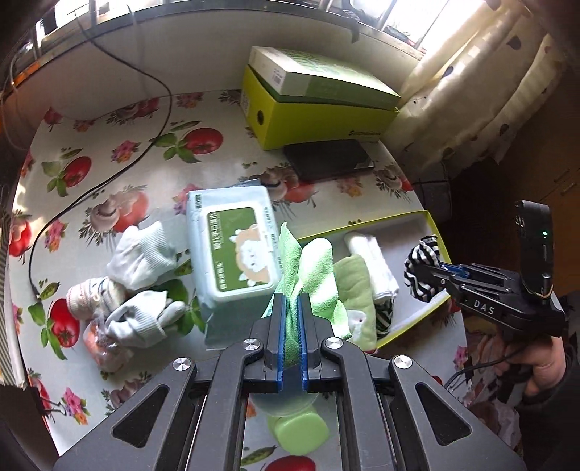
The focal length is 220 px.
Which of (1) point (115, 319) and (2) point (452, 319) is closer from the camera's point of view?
(1) point (115, 319)

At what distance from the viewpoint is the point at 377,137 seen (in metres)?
0.42

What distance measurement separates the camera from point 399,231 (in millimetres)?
339

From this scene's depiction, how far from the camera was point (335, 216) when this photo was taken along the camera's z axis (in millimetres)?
323

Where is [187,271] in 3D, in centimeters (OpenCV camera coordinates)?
(-12.0, 3.3, 24.3)

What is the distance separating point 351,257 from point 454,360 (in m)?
0.31

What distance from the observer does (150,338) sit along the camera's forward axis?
0.17 meters

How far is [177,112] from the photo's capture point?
334 mm

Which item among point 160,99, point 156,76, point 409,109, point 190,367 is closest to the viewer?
point 190,367

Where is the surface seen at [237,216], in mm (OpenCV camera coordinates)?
(-49, -26, 213)

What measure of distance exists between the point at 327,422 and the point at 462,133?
2.070ft

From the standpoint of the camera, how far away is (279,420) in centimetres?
16.3

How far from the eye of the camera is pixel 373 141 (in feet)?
1.40

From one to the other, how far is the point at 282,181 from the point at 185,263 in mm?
182

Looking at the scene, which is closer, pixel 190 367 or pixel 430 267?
pixel 190 367

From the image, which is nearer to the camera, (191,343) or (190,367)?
(190,367)

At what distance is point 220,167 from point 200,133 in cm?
9.0

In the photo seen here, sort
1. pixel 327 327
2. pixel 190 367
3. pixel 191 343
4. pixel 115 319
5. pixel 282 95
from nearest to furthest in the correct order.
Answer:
pixel 190 367 → pixel 327 327 → pixel 115 319 → pixel 191 343 → pixel 282 95

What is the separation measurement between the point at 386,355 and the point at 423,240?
167mm

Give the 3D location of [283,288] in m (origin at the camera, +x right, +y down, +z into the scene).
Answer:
(-0.003, 0.028, 0.134)

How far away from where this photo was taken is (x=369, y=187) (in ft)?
1.21

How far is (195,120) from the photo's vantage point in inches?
13.18

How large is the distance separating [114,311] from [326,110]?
0.39m
